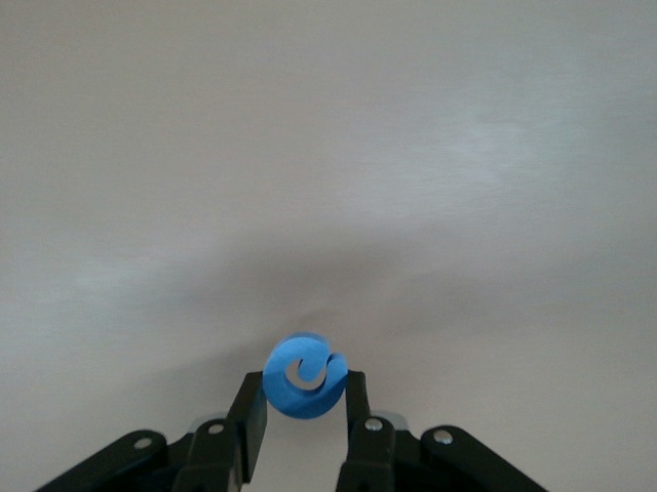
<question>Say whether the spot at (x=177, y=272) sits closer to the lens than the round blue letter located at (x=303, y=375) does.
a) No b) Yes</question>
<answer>a</answer>
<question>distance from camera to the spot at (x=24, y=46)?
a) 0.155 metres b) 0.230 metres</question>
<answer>b</answer>
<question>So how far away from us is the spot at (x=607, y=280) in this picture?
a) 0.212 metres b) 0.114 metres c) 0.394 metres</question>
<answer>a</answer>
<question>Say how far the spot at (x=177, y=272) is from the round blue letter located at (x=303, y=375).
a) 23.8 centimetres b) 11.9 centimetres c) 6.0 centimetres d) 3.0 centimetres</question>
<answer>b</answer>
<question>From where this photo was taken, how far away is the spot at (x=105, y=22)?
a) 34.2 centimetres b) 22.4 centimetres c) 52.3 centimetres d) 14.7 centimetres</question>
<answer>b</answer>
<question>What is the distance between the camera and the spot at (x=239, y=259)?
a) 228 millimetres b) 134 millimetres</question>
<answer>a</answer>
